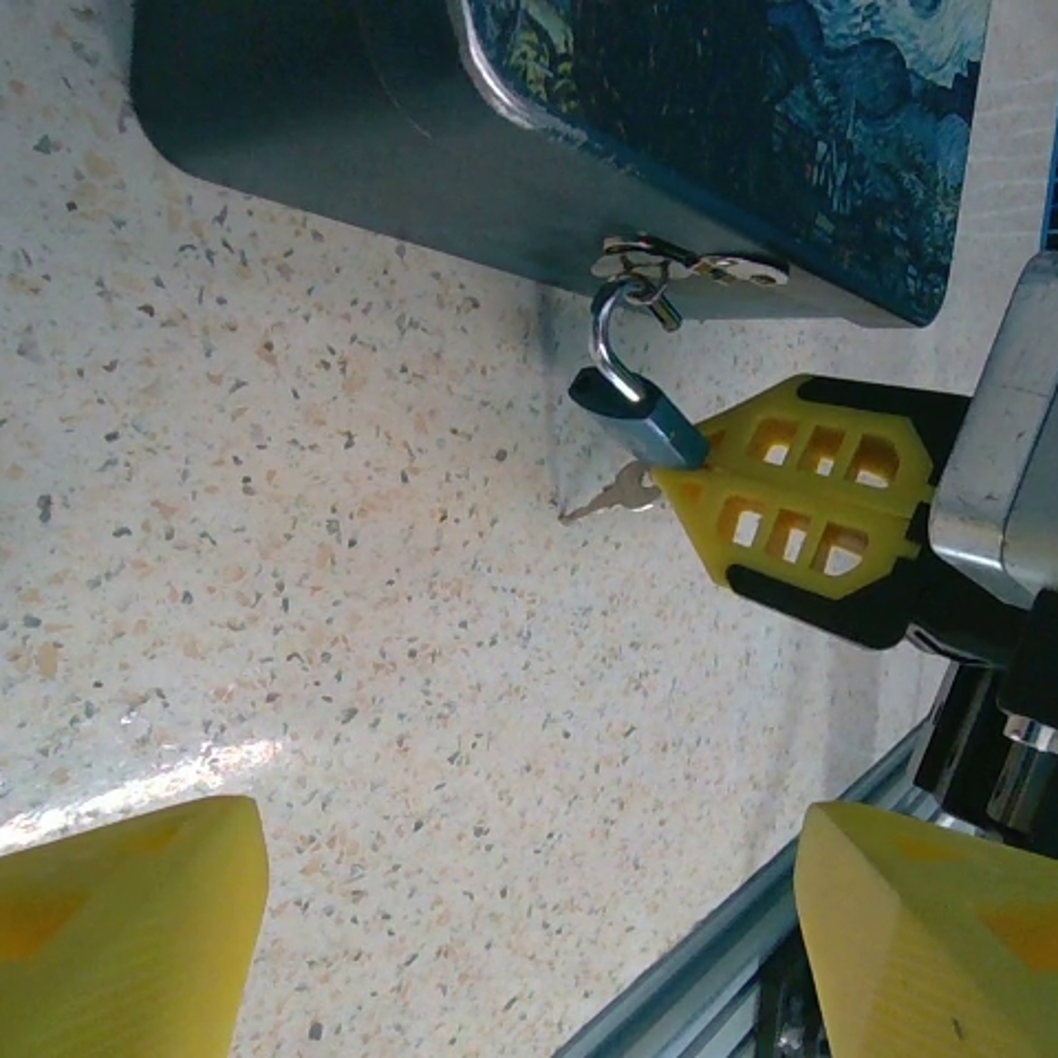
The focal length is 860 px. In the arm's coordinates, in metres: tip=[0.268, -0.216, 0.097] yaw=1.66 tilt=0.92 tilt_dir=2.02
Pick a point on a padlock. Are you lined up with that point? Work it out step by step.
Padlock: pixel (642, 415)
Going straight down, the gripper lands at: (145, 665)
Error right in the image ≈ 0.086 m
Error up in the image ≈ 0.040 m
Image right, in the arm's axes = (cos(yaw), sin(yaw)) = (cos(1.66), sin(1.66)) = (-0.089, 0.996)
Image up, in the arm's axes = (-sin(yaw), cos(yaw)) = (-0.996, -0.089)
Move = error right × image right + error up × image up = 0.086 × (-0.089, 0.996) + 0.040 × (-0.996, -0.089) = (-0.047, 0.082) m
Target = tip + move = (0.268, -0.216) + (-0.047, 0.082) = (0.221, -0.134) m
Distance to move = √((-0.047)² + 0.082²) = 0.095 m
Lined up (within 0.02 m)? 0.095 ≥ 0.02, so no
